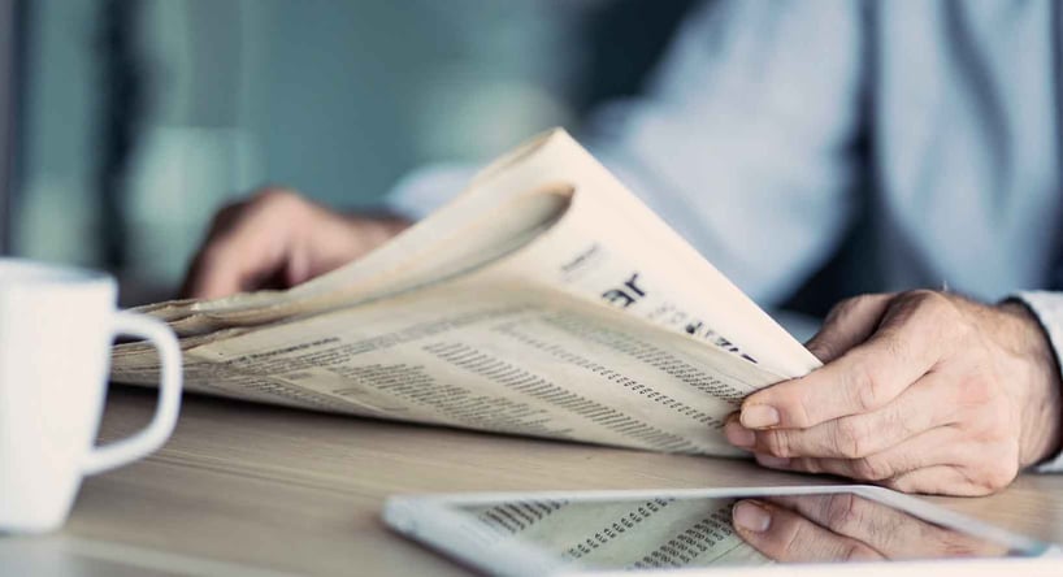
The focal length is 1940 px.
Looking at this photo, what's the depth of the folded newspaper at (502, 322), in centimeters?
The folded newspaper at (502, 322) sits about 90.1 cm away.
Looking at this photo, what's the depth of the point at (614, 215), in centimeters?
The point at (614, 215) sits about 84.1 cm away.
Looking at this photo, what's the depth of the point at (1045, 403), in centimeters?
The point at (1045, 403) sits about 111.9 cm away.
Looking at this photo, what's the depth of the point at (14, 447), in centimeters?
The point at (14, 447) sits about 77.9 cm away.
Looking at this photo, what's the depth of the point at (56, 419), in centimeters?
The point at (56, 419) sits about 78.2 cm away.
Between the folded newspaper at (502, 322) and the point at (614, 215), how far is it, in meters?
Roughly 0.091 m in a straight line.
